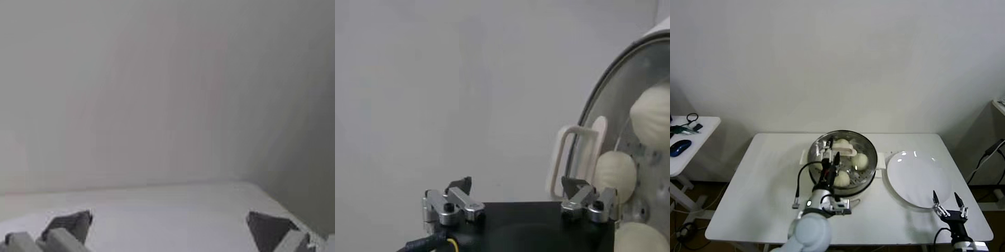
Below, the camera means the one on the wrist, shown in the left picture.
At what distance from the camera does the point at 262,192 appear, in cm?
65 cm
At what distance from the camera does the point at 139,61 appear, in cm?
66 cm
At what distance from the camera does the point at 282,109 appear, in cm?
72 cm
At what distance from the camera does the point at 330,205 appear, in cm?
77 cm
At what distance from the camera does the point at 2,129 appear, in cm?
65 cm
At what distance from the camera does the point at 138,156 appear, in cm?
69 cm
